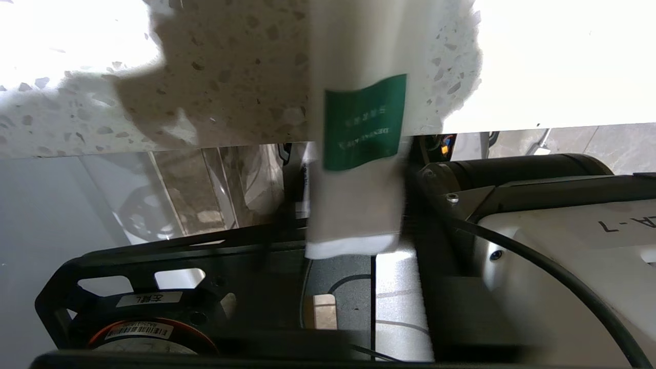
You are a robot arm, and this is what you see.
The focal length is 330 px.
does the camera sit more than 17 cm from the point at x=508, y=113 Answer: No.
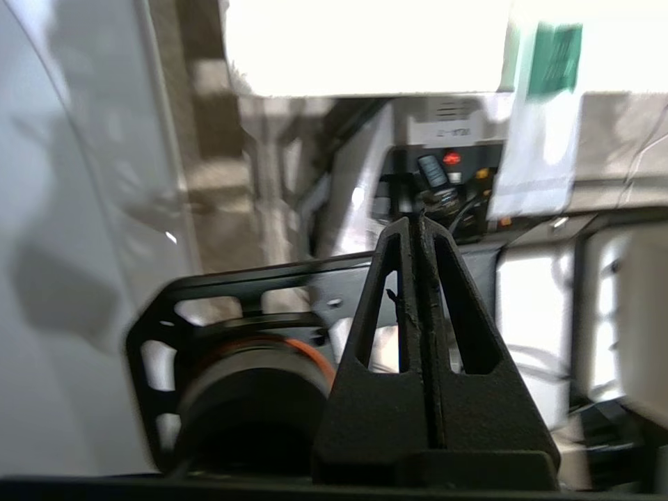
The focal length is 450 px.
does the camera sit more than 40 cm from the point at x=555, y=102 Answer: No.
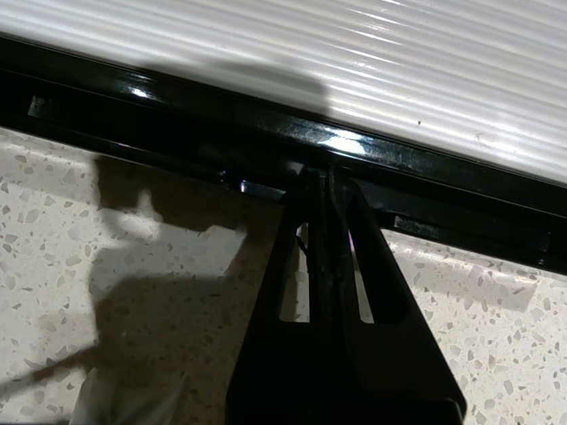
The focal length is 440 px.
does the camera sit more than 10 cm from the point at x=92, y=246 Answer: Yes.
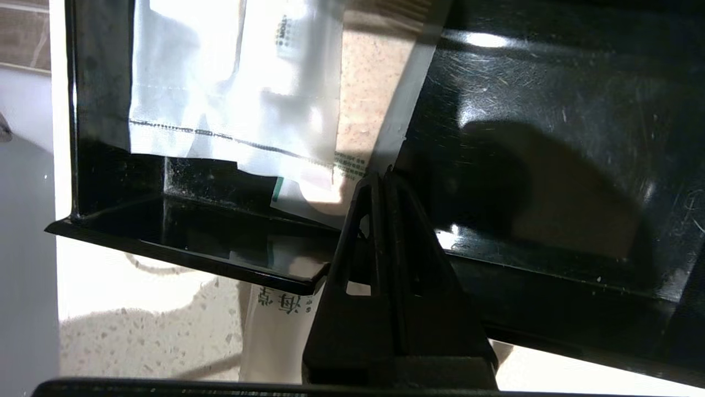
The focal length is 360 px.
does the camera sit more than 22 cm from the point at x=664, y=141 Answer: No.
